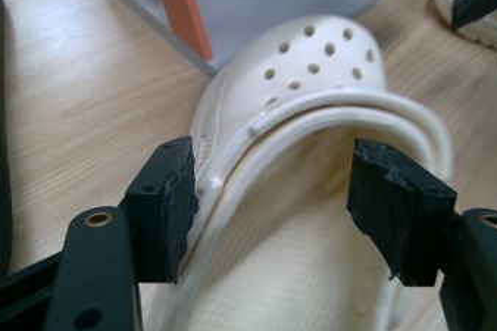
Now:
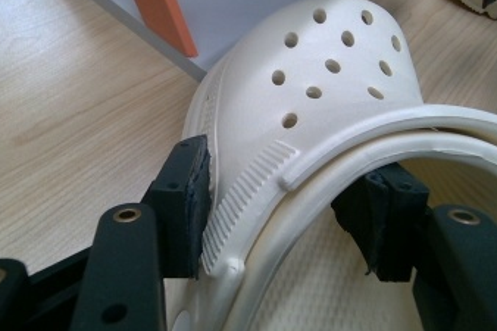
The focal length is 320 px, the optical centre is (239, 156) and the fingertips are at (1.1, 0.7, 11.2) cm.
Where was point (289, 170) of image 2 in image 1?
[257, 122]
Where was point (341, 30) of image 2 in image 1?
[326, 42]
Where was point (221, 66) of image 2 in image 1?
[228, 66]
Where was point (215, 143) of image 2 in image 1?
[216, 118]
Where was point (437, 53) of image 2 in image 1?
[427, 72]
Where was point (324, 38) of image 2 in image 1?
[310, 48]
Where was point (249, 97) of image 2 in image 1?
[245, 87]
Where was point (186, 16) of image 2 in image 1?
[205, 26]
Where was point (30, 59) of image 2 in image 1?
[79, 53]
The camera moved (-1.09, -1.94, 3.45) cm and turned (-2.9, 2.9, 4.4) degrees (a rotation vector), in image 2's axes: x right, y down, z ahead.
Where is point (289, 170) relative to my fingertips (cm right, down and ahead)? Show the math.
In image 1: (257, 122)
Lens distortion: small
With the camera's turn undone = (257, 122) rotated by (2.9, -2.9, -4.4) degrees = (238, 105)
Parallax in y = 105 - 170 = -65 px
Pixels from centre = 105 - 156 = -51 px
Depth = (focal length * move down - pixels from centre * move ahead) / parallax = (320 * (-1.94) - (-51) * 3.45) / (-65) = (-620.8 - (-175.95)) / (-65) = -444.85 / (-65) = 6.8 cm
Right of the camera = (x - centre x) * depth / focal length = (289 - 239) * 6.8 / 320 = 1.1 cm
Down from the camera = (y - centre y) * depth / focal length = (170 - 156) * 6.8 / 320 = 0.3 cm
Offset = (right, down, depth) - fingertips = (1.1, 0.3, 6.8) - (1.1, 0.7, 11.2) = (0.0, -0.4, -4.4) cm
Between the fingers? maybe
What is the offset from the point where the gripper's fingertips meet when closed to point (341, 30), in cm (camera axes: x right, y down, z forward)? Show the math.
In image 1: (326, 42)
Lens distortion: small
With the camera's turn undone = (326, 42) rotated by (2.9, -2.9, -4.4) degrees = (301, 19)
Parallax in x = 301 - 341 = -40 px
Pixels from centre = 301 - 239 = 62 px
Depth = (focal length * move right - pixels from centre * move ahead) / parallax = (320 * (-1.09) - 62 * 3.45) / (-40) = (-348.8 - 213.9) / (-40) = -562.7 / (-40) = 14.1 cm
Right of the camera = (x - centre x) * depth / focal length = (341 - 239) * 14.1 / 320 = 4.5 cm
Down from the camera = (y - centre y) * depth / focal length = (30 - 156) * 14.1 / 320 = -5.6 cm
Offset = (right, down, depth) - fingertips = (4.5, -5.6, 14.1) - (1.1, 0.7, 11.2) = (3.4, -6.3, 2.9) cm
Between the fingers? no
